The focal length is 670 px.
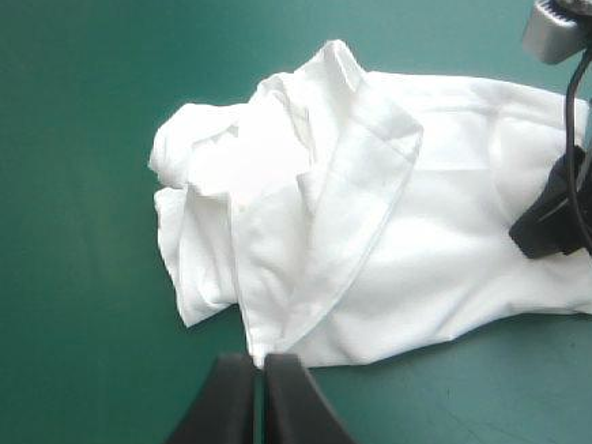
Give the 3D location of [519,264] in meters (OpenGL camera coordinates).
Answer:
(0.136, -0.026, -0.423)

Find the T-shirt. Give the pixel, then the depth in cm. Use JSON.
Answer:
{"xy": [369, 258], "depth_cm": 41.4}

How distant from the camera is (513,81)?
482 millimetres

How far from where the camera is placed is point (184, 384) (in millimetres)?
442

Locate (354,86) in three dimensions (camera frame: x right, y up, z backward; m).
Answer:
(0.038, 0.089, -0.444)

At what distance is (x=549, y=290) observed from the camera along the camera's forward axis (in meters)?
0.42

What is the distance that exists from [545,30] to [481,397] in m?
0.21

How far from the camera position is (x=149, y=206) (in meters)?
0.50

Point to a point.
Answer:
(260,347)

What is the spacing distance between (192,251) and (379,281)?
12.8 centimetres

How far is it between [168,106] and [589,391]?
0.35 meters

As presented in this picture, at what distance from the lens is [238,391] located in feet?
0.33

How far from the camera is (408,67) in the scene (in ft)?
1.65

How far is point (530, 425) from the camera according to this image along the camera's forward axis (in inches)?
15.66

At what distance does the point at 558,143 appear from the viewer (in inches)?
17.88

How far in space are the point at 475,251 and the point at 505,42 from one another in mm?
173
